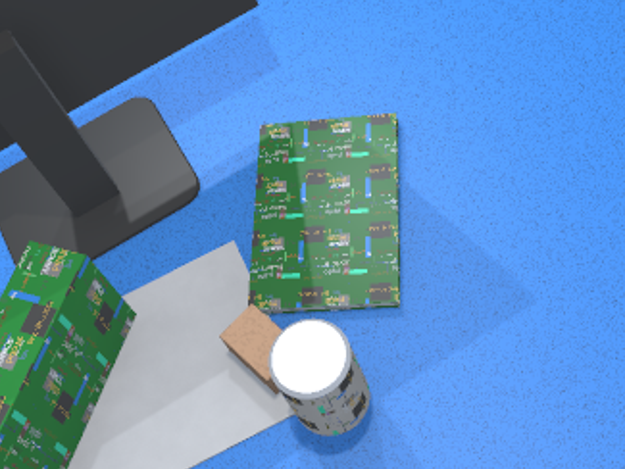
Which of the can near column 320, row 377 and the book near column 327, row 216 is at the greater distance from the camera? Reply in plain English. Comparing how far the can near column 320, row 377 and the book near column 327, row 216 are from the camera, the farther is the book.
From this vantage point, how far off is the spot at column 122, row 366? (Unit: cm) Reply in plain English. The spot at column 122, row 366 is at a depth of 110.3 cm.
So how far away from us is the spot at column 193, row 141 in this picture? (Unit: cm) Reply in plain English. The z-distance from the camera to the spot at column 193, row 141 is 122.0 cm.
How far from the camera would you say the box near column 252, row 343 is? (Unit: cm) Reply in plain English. The box near column 252, row 343 appears at a camera distance of 104.0 cm.
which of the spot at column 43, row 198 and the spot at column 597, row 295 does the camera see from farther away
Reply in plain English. Seen from the camera, of the spot at column 43, row 198 and the spot at column 597, row 295 the further one is the spot at column 43, row 198.
